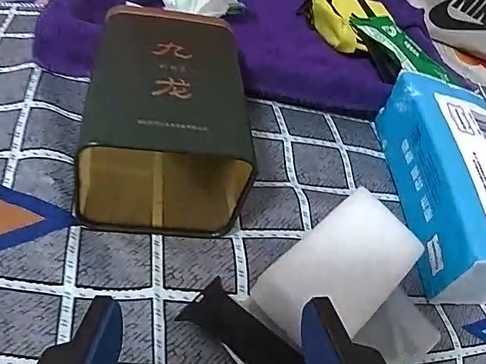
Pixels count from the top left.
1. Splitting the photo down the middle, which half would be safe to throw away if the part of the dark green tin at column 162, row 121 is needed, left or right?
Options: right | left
right
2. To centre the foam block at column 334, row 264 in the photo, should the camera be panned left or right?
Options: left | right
right
